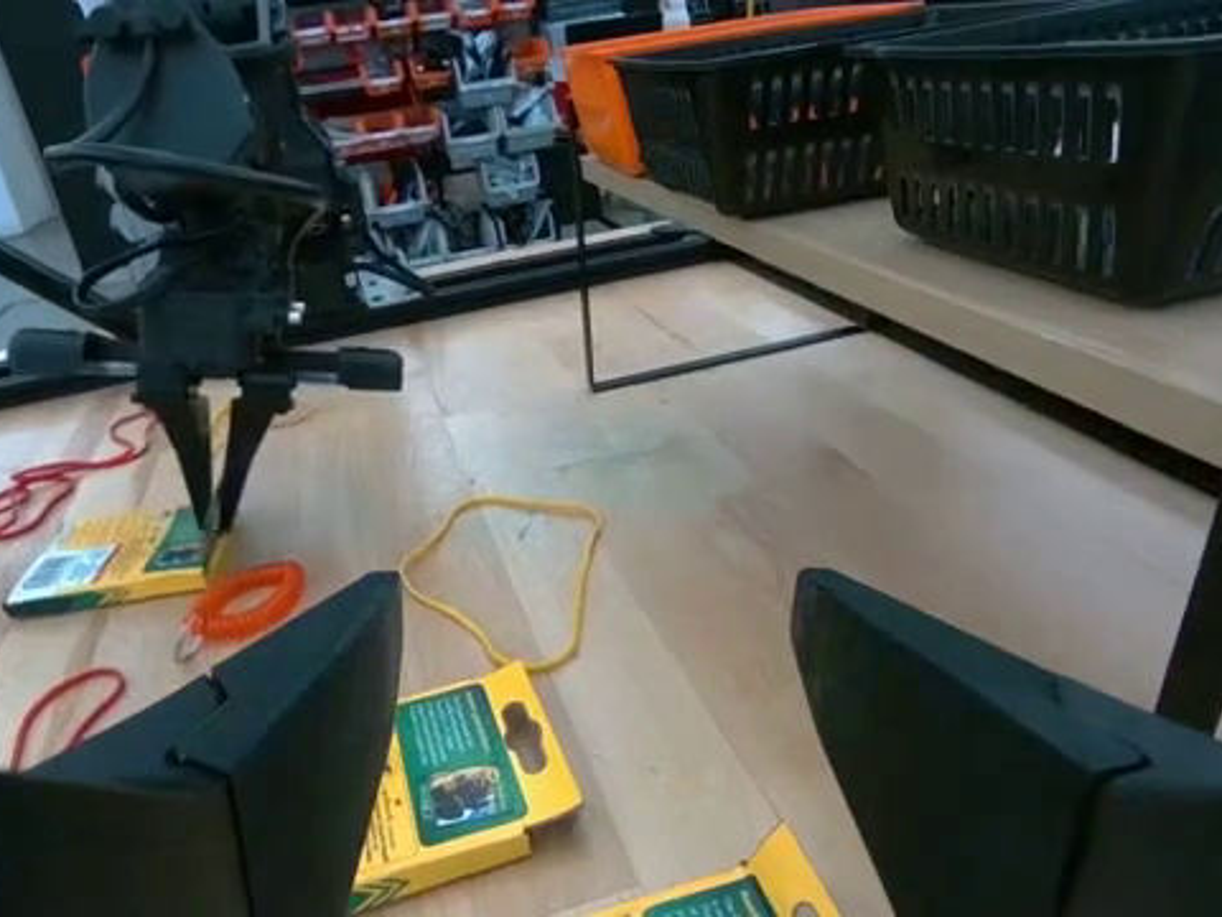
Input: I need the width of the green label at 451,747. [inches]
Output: It's about 1.3 inches across.
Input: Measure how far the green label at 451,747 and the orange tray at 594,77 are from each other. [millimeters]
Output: approx 302 millimeters
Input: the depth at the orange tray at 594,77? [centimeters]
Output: Somewhere near 38.6 centimeters.
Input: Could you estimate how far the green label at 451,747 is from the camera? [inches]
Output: The camera is 11.2 inches from the green label at 451,747.
